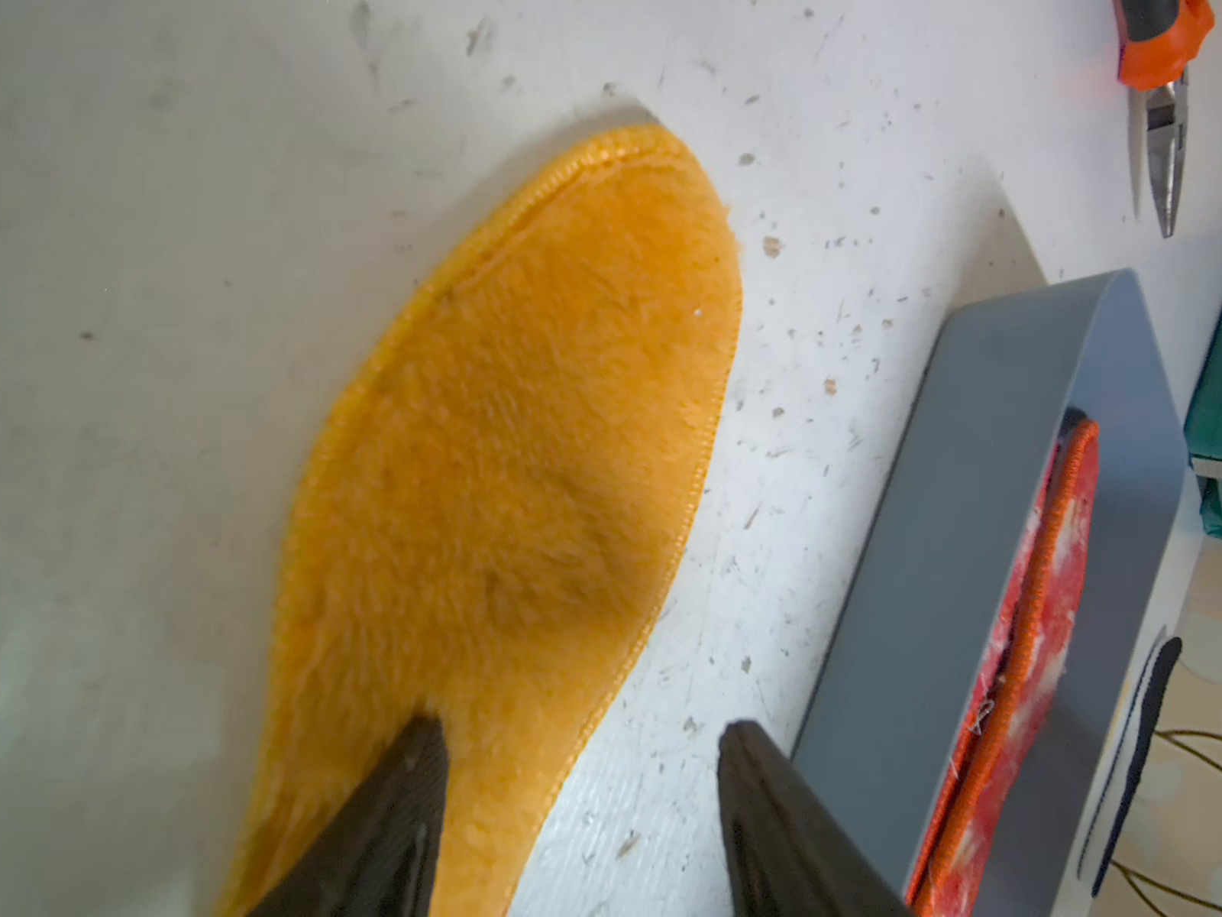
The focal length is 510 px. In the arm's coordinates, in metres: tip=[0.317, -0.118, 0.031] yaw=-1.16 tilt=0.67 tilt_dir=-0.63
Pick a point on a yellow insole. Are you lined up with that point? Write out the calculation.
Yellow insole: at (499, 494)
Spot straight below the gripper: (543, 700)
Error right in the picture ≈ -0.011 m
Error up in the picture ≈ 0.043 m
Picture right, in the arm's axes = (cos(yaw), sin(yaw)) = (cos(-1.16), sin(-1.16)) = (0.399, -0.917)
Picture up, in the arm's axes = (-sin(yaw), cos(yaw)) = (0.917, 0.399)
Move = error right × picture right + error up × picture up = -0.011 × (0.399, -0.917) + 0.043 × (0.917, 0.399) = (0.035, 0.027) m
Target = tip + move = (0.317, -0.118) + (0.035, 0.027) = (0.352, -0.091) m
Length of the move = √(0.035² + 0.027²) = 0.044 m
Lined up (within 0.02 m)? 0.044 ≥ 0.02, so no
